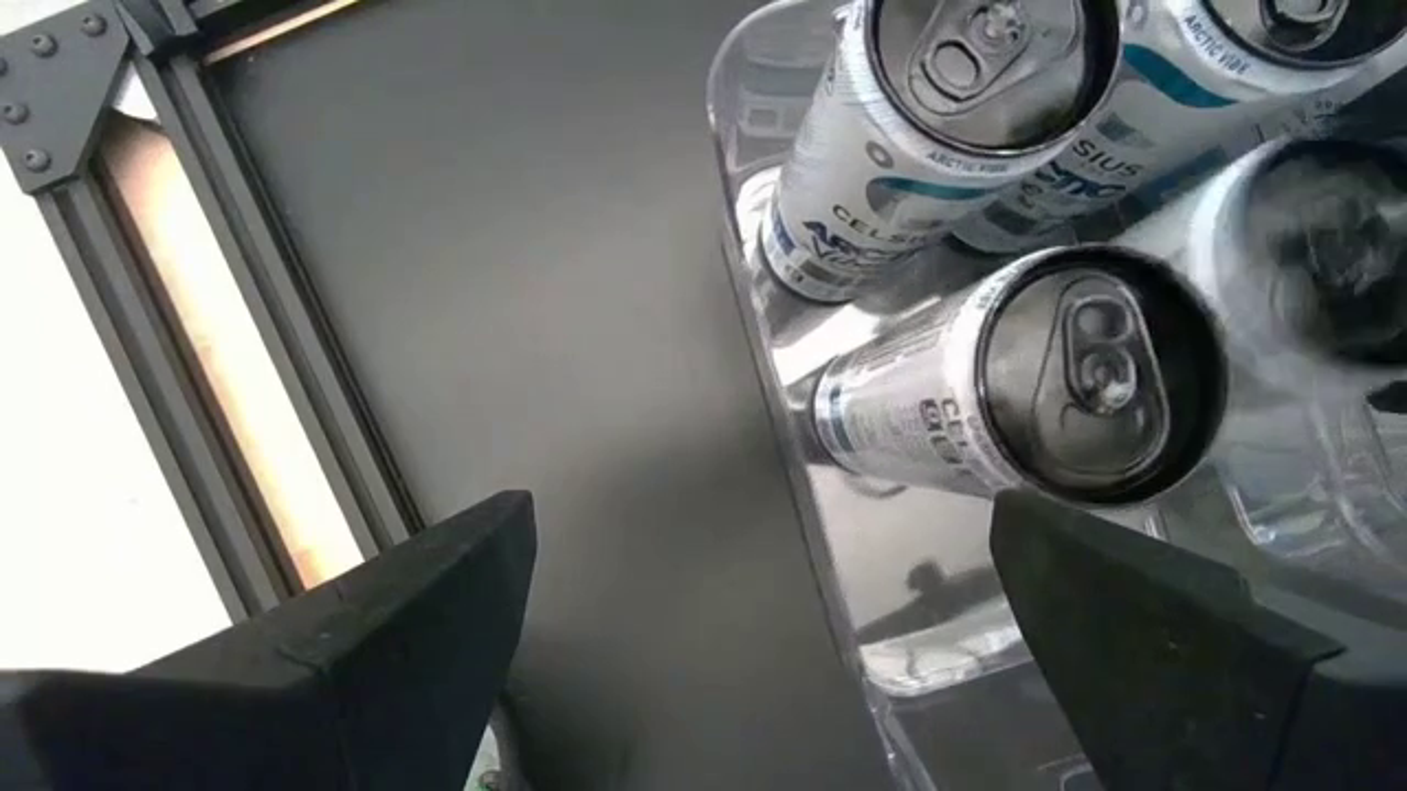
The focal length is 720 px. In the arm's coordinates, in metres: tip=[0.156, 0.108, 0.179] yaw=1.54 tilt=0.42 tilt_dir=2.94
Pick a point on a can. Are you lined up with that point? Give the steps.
Can: at (1043, 385)
Going straight down, the gripper lands at: (701, 479)
Offset right in the picture ≈ 0.061 m
Offset up in the picture ≈ 0.024 m
Picture right, in the arm's axes = (cos(yaw), sin(yaw)) = (cos(1.54), sin(1.54)) = (0.031, 1.000)
Picture up, in the arm's axes = (-sin(yaw), cos(yaw)) = (-1.000, 0.031)
Move = offset right * picture right + offset up * picture up = 0.061 * (0.031, 1.000) + 0.024 * (-1.000, 0.031) = (-0.022, 0.062) m
Goal = tip + move = (0.156, 0.108) + (-0.022, 0.062) = (0.134, 0.170) m
Length of the move = sqrt((-0.022)^2 + 0.062^2) = 0.066 m
Lined up (within 0.02 m)? 0.066 >= 0.02, so no
